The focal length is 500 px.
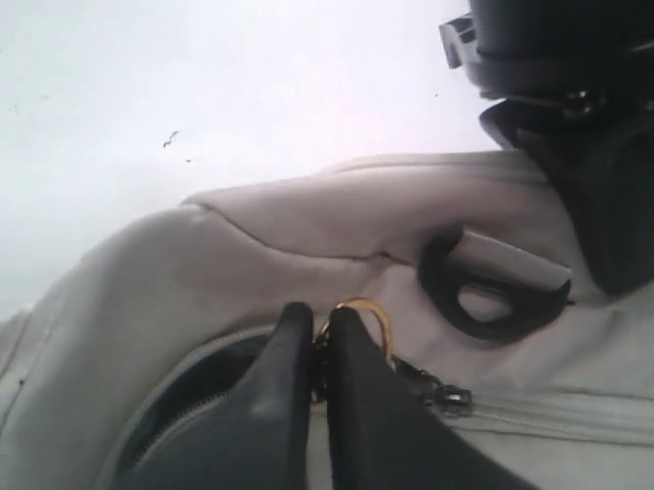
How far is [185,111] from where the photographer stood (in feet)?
1.037

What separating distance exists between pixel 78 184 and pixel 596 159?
0.830 feet

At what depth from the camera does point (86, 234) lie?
27.0 cm

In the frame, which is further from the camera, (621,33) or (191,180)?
(191,180)

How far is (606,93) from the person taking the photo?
0.122 m

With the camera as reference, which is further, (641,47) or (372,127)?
(372,127)

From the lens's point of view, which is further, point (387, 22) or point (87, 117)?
point (387, 22)

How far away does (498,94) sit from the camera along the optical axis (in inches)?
5.65

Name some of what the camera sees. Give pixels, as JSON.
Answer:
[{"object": "cream bag", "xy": [205, 256]}]

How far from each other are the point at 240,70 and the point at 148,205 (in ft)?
0.382

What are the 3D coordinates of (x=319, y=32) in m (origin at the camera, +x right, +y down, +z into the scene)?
(-0.004, -0.142, 0.378)

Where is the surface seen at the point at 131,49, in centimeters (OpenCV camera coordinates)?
(-12.2, -10.9, 32.0)

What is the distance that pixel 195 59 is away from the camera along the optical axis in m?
0.333

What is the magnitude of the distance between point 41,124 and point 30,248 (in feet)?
0.240

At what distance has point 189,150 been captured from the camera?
307 mm

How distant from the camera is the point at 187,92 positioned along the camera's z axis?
0.322m

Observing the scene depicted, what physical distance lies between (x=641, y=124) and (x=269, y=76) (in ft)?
0.862

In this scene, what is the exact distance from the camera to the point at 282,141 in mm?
332
